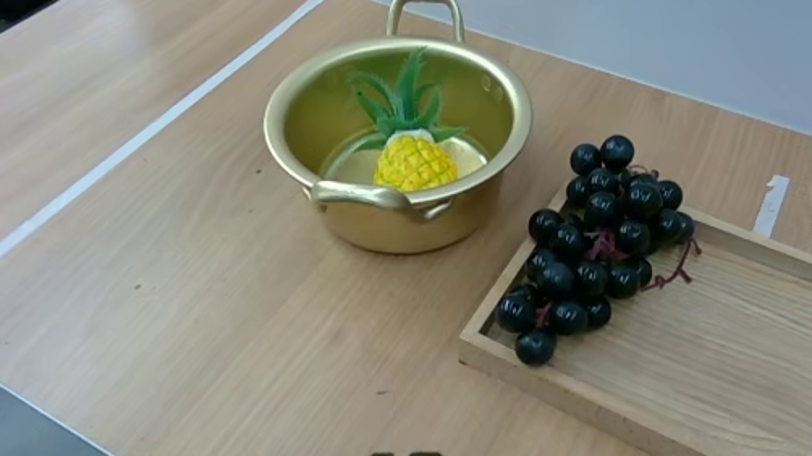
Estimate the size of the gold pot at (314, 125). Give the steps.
Real size ≈ 15.6 cm
Opposite edges: (340, 47), (479, 224)
Size in pixels = √((479 − 340)² + (224 − 47)²) = 225 px
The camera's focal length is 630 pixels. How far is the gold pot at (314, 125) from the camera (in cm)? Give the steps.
Depth = focal length × real size ÷ size in pixels = 630 × 15.6 ÷ 225 = 43.7 cm
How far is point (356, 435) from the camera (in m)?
0.34
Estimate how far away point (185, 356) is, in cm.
36.8
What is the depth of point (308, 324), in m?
0.38
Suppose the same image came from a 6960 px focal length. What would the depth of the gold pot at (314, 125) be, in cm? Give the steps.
Depth = focal length × real size ÷ size in pixels = 6960 × 15.6 ÷ 225 = 482.6 cm
